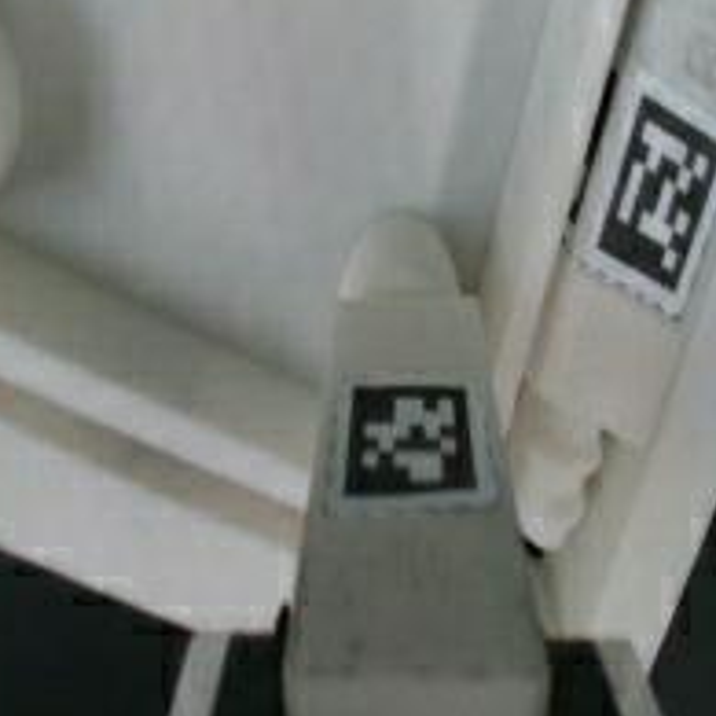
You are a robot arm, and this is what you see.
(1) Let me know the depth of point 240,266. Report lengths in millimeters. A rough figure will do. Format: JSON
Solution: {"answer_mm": 147}
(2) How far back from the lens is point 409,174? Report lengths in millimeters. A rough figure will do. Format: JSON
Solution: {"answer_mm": 142}
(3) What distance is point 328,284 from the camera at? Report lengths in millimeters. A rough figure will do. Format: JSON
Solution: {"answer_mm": 148}
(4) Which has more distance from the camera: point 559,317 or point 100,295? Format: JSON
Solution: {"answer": "point 100,295"}
